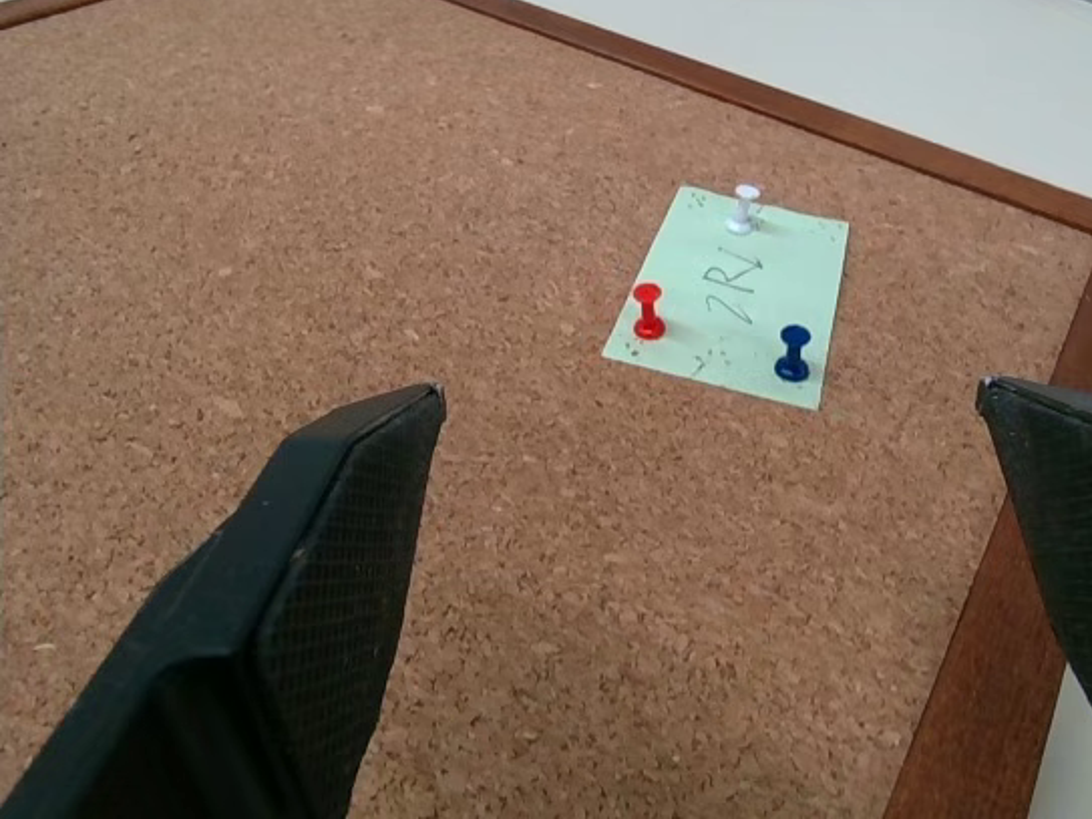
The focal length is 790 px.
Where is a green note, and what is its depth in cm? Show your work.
Location: (729, 298)
Edge pixels: (639, 272), (835, 318)
Apparent span = √((835 − 639)² + (318 − 272)²) = 201 px
True span ≈ 5.0 cm
Distance = focal length × true span ÷ apparent span = 790 × 5.0 ÷ 201 = 19.7 cm
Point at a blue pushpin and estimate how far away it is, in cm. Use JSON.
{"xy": [795, 353], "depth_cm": 17.7}
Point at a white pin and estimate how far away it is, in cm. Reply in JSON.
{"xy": [743, 216], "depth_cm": 22.0}
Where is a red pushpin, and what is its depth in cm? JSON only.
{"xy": [648, 310], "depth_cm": 18.4}
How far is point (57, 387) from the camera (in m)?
0.164
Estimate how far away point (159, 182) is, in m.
0.218
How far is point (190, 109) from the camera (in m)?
0.249
